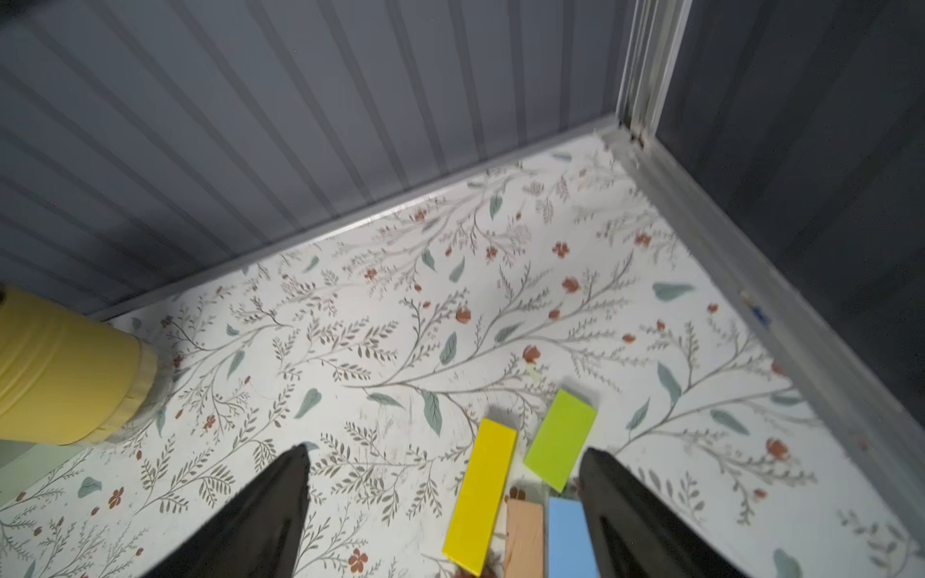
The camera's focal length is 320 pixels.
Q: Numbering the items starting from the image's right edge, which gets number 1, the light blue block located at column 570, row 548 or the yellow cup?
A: the light blue block
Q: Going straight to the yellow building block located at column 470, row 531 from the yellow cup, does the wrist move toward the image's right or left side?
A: right
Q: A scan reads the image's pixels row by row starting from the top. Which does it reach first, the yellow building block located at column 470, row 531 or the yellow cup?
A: the yellow cup
